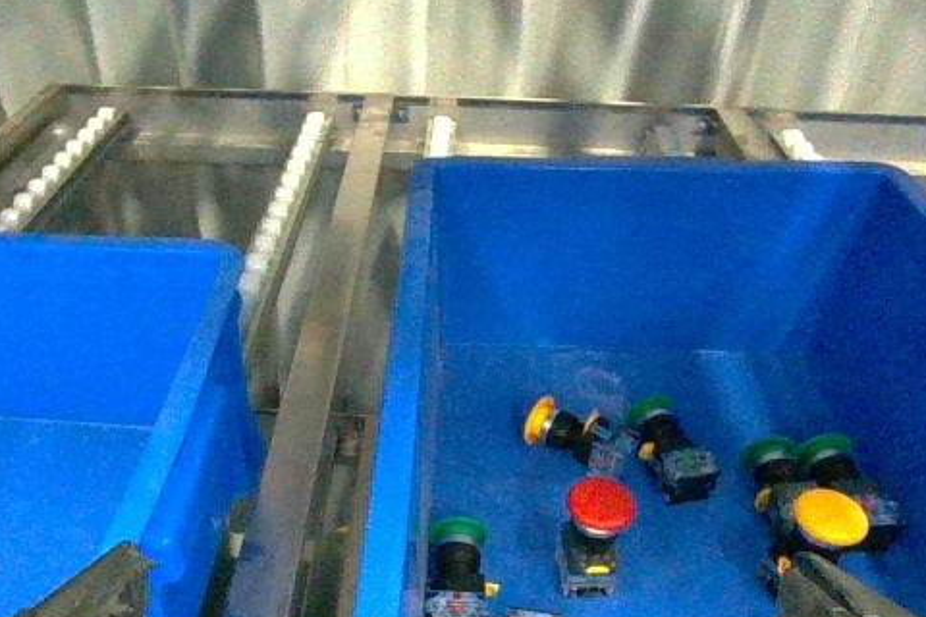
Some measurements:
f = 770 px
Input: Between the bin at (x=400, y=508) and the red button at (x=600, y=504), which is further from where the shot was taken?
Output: The red button is further away.
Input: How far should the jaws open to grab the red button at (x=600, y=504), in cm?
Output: My estimate is 4.2 cm.
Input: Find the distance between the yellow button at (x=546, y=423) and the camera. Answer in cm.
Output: 59.2 cm or so.
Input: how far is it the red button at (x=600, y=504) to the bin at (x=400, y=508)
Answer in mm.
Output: Straight line: 193 mm.
